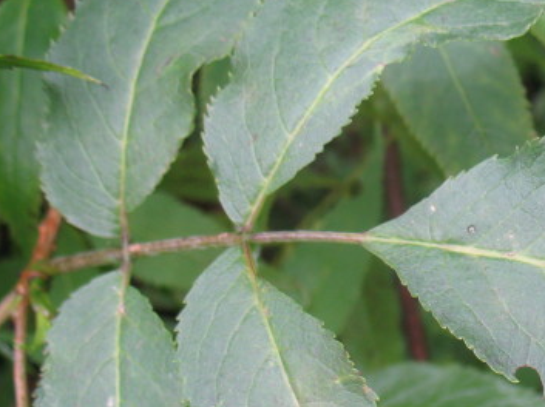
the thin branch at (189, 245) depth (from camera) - 9.0 inches.
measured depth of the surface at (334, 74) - 8.5 inches.
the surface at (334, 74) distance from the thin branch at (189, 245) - 1.7 inches.
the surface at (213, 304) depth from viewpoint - 8.5 inches.
